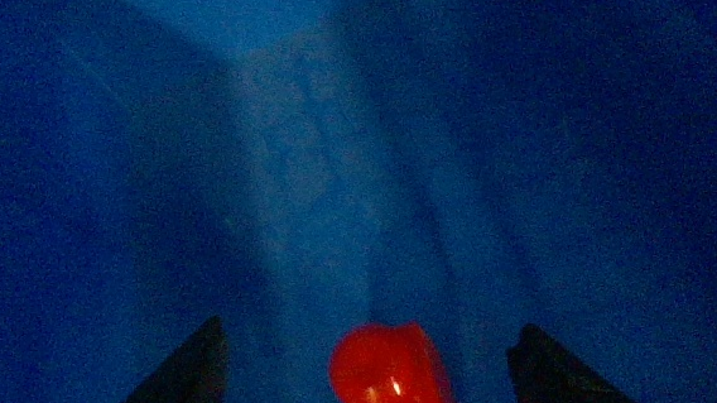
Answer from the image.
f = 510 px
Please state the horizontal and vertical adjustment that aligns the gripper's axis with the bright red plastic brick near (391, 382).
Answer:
You'd move 1.2 cm to the right and 5.1 cm down.
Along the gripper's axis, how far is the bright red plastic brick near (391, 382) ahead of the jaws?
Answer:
Looks like 3.4 cm.
